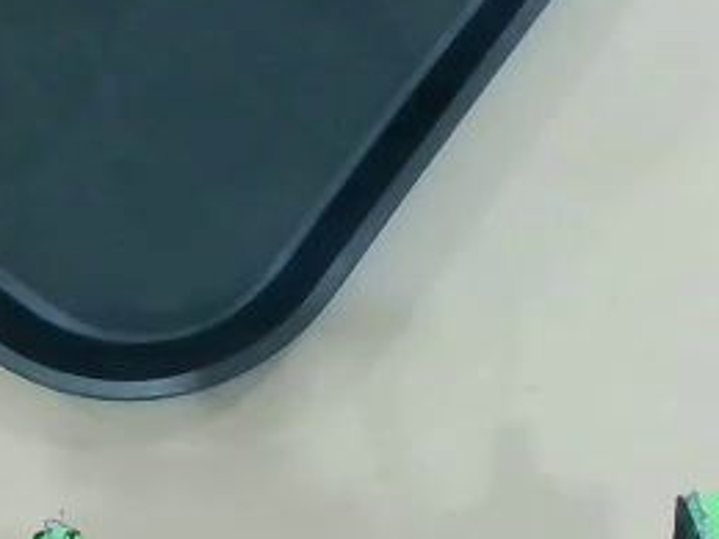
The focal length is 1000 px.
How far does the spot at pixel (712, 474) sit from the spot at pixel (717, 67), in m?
approx 0.117 m
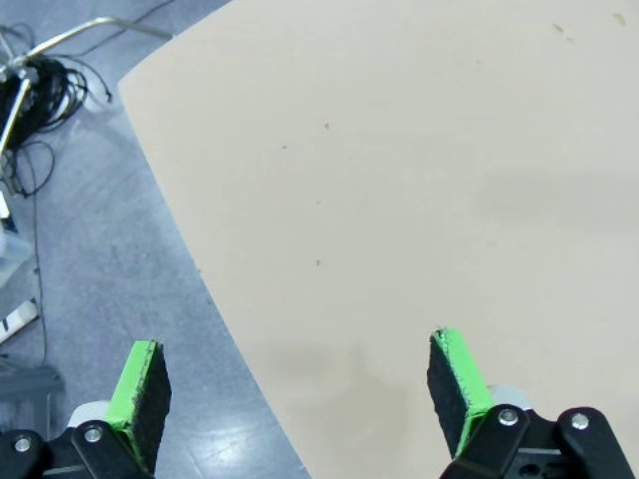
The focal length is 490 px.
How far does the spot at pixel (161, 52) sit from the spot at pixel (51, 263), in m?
approx 1.329 m
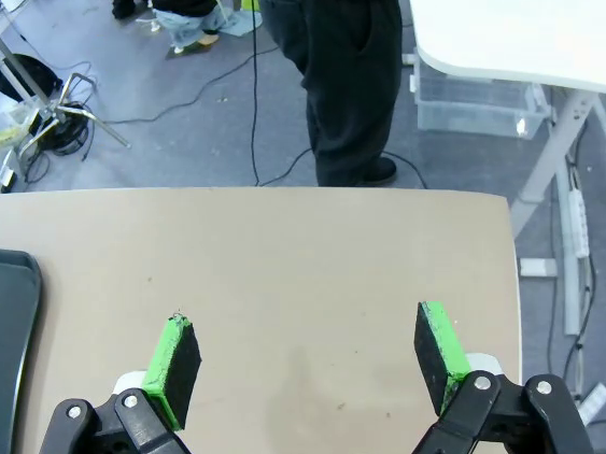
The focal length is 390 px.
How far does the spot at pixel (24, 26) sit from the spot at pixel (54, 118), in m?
approx 2.447 m
